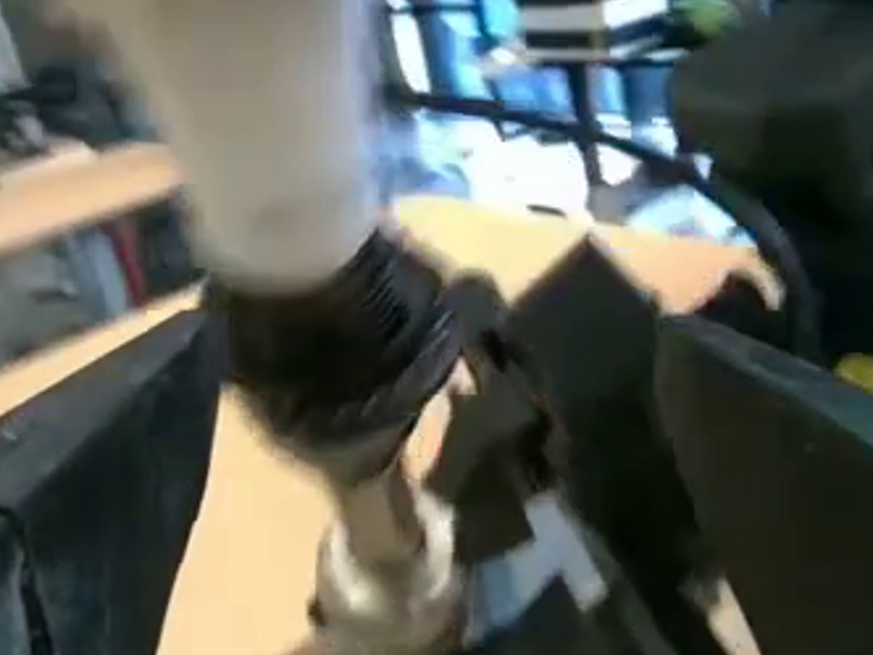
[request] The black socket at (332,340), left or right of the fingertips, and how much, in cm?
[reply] It's 1.6 centimeters left.
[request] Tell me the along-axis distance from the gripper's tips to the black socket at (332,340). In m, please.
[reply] Close to 0.028 meters.
